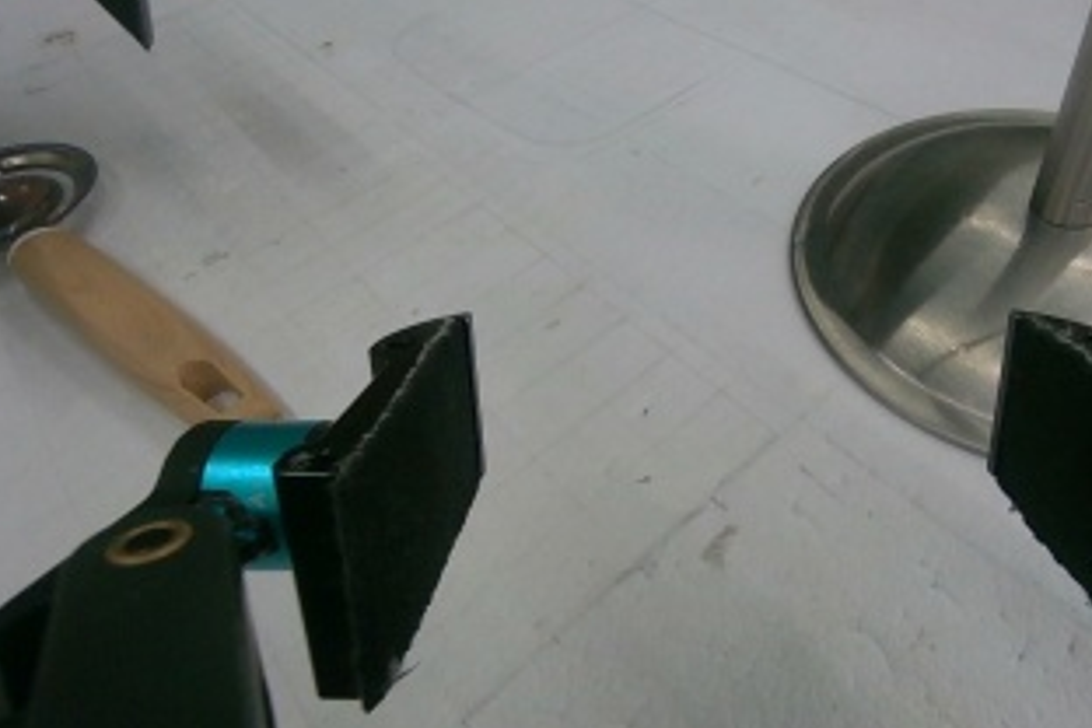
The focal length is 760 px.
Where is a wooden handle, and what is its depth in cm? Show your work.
Location: (141, 330)
Opposite edges: (121, 365), (170, 305)
Size in pixels = √((170 − 121)² + (365 − 305)²) = 77 px
True size ≈ 2.1 cm
Depth = focal length × true size / size in pixels = 760 × 2.1 / 77 = 20.7 cm
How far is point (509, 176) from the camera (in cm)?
27.2
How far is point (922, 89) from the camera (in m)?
0.283
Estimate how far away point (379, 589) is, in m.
0.073
